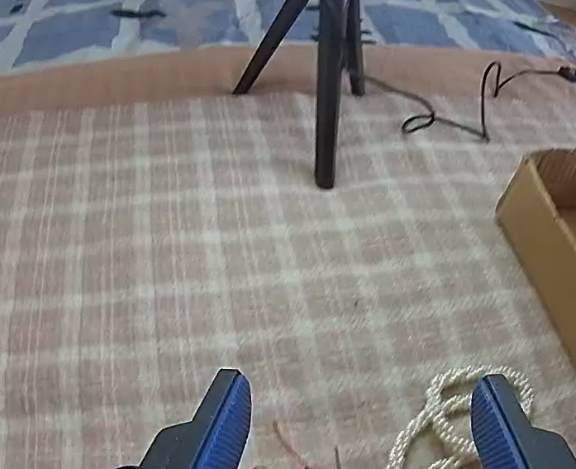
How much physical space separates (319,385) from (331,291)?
0.066 metres

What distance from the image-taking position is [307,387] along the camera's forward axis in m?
0.283

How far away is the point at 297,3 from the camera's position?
36.9 cm

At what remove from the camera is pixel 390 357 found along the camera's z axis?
0.299 m

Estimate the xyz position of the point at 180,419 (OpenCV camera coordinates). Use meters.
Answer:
(-0.061, 0.100, 0.264)

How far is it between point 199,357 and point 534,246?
0.238 meters

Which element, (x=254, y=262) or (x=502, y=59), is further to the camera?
(x=502, y=59)

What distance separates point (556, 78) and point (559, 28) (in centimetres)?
24.4

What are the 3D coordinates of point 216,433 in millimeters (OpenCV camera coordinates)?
(-15, 38, 94)

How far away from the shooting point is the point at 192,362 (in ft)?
0.941

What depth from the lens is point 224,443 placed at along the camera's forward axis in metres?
0.097

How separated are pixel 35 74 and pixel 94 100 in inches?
3.64

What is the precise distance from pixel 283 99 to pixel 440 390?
0.292 metres

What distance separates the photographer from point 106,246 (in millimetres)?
333

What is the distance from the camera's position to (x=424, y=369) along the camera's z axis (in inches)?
11.64

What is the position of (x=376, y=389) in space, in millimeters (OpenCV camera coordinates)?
(50, 90, 285)

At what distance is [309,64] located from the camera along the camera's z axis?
0.501m

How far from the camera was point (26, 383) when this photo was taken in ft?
0.865

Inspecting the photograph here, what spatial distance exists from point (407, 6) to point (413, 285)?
1.702 feet

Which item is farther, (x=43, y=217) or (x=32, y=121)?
(x=32, y=121)

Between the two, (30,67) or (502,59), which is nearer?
(30,67)

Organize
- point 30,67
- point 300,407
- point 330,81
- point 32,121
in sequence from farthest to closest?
1. point 30,67
2. point 32,121
3. point 330,81
4. point 300,407

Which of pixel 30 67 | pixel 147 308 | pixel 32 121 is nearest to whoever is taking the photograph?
pixel 147 308
